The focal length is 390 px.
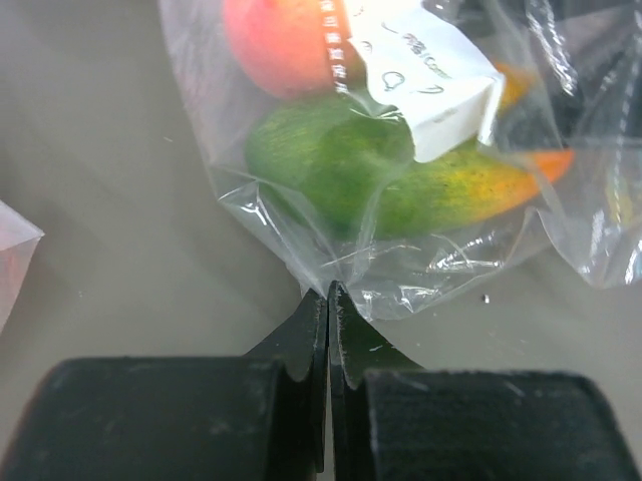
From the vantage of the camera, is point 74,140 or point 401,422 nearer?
point 401,422

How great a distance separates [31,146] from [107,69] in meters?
0.05

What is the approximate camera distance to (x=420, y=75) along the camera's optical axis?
11.8 cm

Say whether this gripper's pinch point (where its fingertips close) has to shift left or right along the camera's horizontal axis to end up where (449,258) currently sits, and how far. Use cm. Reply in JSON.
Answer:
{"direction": "right", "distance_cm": 5.0}

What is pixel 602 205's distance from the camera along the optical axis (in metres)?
0.16

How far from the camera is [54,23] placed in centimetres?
21.1

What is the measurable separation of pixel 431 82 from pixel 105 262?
5.85 inches

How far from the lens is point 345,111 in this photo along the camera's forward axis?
137 millimetres

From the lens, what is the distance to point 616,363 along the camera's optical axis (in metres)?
0.15

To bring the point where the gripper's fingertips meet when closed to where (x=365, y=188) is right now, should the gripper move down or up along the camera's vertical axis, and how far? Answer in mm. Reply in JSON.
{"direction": "up", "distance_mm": 38}

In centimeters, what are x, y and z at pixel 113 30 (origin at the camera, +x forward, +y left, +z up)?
(20.9, 11.4, 11.4)

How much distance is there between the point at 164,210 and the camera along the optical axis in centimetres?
17.6

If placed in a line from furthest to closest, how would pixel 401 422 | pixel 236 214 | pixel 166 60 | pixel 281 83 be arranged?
pixel 166 60, pixel 236 214, pixel 281 83, pixel 401 422

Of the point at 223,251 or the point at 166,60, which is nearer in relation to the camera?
the point at 223,251

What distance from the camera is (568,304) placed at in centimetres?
16.1

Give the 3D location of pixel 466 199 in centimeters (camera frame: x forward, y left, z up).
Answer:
(13.9, -5.0, 1.5)

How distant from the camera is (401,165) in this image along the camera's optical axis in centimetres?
13.6

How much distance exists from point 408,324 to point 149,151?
14.2 centimetres

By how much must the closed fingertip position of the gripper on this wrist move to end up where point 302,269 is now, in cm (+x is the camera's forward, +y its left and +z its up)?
(0.4, 1.0, 0.8)

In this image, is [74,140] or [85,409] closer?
[85,409]

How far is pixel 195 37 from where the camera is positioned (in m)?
0.20

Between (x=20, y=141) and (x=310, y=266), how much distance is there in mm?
158

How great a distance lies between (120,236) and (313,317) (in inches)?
4.37

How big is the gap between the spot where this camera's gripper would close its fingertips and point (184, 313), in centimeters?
6.2

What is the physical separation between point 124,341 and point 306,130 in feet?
0.36

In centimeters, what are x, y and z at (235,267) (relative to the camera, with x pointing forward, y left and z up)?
(16.7, 3.9, -1.1)

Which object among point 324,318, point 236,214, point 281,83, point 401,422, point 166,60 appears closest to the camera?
point 401,422
